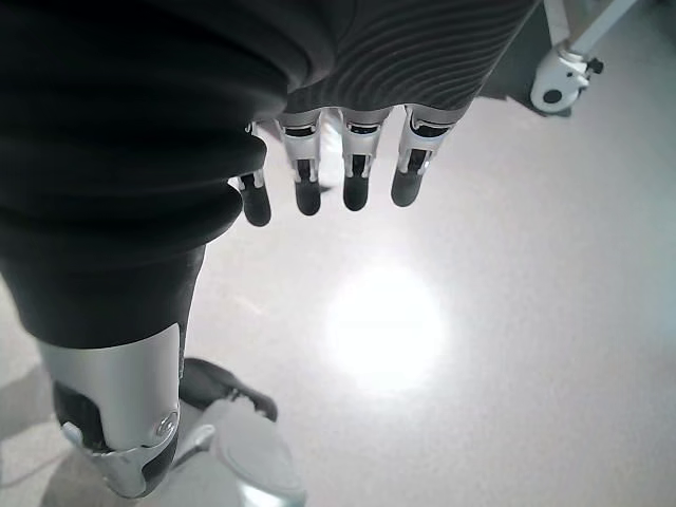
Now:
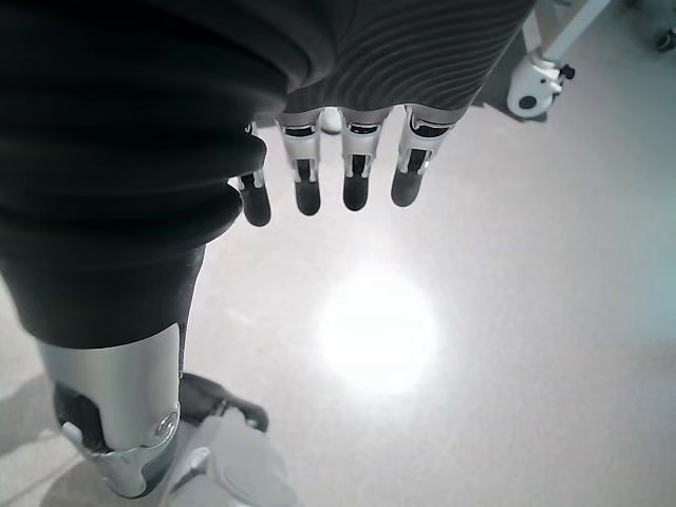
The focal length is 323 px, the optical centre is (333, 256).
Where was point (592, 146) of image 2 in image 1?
[617, 144]
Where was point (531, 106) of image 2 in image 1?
[556, 100]
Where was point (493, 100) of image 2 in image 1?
[516, 94]
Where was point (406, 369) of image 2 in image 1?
[417, 365]
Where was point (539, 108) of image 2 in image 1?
[564, 102]
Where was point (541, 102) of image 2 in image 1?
[566, 97]
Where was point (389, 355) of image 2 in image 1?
[401, 351]
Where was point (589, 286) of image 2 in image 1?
[610, 288]
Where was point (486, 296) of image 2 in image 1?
[502, 294]
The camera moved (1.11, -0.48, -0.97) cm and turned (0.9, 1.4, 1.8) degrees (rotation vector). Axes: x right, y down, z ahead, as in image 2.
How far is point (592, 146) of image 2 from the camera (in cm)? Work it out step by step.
Same point in image 1: (617, 144)
Lens distortion: small
Without the rotation = (617, 144) rotated by (-0.9, -1.4, -1.8) degrees = (598, 143)
Parallax in x = 598 − 592 = 6 px, too small to triangulate
Estimated depth ≈ 82.5 cm
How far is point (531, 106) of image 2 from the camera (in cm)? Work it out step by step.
Same point in image 1: (556, 100)
Lens distortion: small
Without the rotation = (556, 100) rotated by (-0.9, -1.4, -1.8) degrees = (538, 102)
Parallax in x = 538 − 531 = 7 px, too small to triangulate
Estimated depth ≈ 78.7 cm
